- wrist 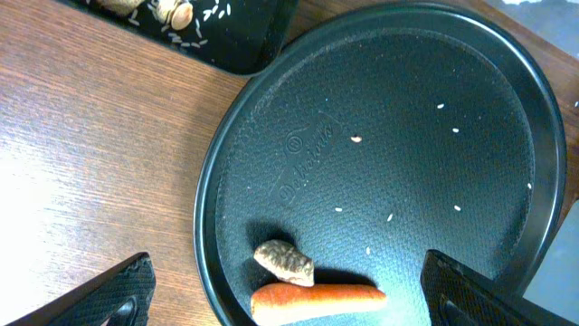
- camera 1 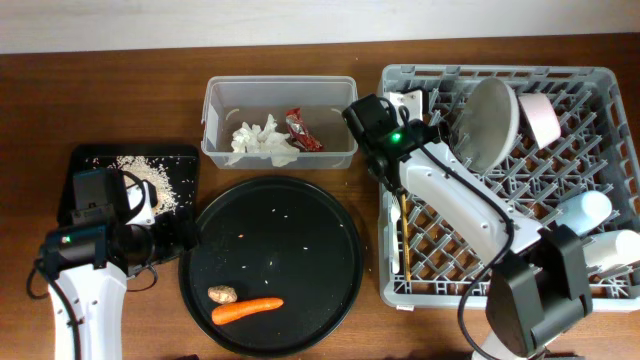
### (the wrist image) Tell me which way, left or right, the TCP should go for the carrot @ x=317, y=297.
right

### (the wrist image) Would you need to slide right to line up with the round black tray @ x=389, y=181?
yes

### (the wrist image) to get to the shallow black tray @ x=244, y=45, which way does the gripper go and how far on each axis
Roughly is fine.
left: 3 cm; up: 6 cm; forward: 17 cm

